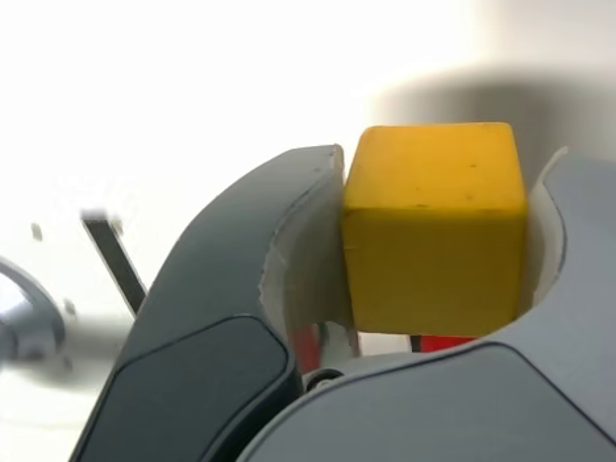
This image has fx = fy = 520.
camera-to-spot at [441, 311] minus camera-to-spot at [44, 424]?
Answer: -15.1 inches
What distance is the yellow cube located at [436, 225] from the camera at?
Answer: 4.2 inches
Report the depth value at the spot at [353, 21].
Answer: 8.4 inches
